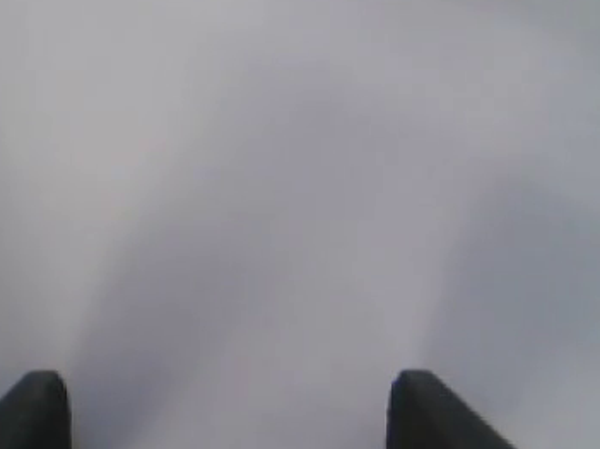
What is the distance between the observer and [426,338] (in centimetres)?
13.6

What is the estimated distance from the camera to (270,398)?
133 millimetres

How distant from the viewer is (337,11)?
14.2 centimetres

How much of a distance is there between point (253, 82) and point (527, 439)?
7.1 centimetres

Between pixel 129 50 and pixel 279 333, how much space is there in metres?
0.053

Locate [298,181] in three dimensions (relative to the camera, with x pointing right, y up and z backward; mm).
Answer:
(0, 7, -138)

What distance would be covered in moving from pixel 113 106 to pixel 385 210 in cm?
4.8

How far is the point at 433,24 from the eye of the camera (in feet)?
0.470

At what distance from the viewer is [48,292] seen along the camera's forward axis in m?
0.132

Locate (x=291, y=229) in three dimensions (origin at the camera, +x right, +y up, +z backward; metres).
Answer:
(-0.001, -0.001, -0.136)

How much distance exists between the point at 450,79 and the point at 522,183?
2.1cm

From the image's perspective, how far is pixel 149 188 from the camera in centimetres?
13.5

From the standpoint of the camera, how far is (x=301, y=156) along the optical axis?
13.8cm

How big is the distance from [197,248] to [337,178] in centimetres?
2.6

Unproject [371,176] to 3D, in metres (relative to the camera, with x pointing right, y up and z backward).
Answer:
(0.012, 0.008, -0.139)

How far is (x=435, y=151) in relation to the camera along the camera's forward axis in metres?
0.140

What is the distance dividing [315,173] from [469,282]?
30 mm

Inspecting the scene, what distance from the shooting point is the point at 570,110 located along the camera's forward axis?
143 mm
